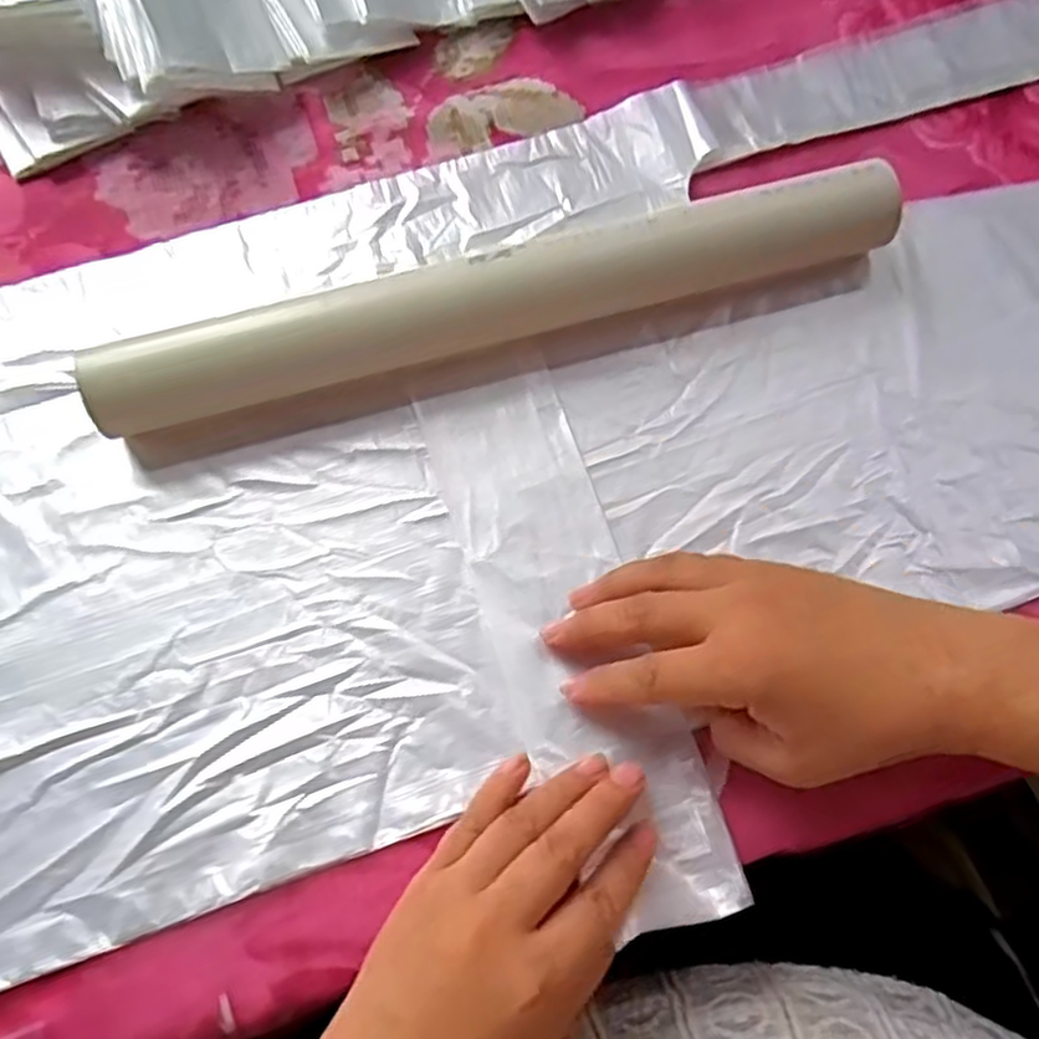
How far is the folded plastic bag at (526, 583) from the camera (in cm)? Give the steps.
Edges: (461, 389), (680, 927)
Physical span ≈ 23.6 cm
Span in the image = √((680 − 461)² + (927 − 389)²) = 581 px
Focal length ≈ 830 px
Depth = focal length × physical span ÷ span in the image = 830 × 23.6 ÷ 581 = 33.7 cm
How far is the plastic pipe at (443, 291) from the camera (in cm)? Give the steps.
Edges: (83, 400), (902, 197)
Physical span ≈ 36.8 cm
Span in the image = √((902 − 83)² + (400 − 197)²) = 844 px
Depth = focal length × physical span ÷ span in the image = 830 × 36.8 ÷ 844 = 36.2 cm
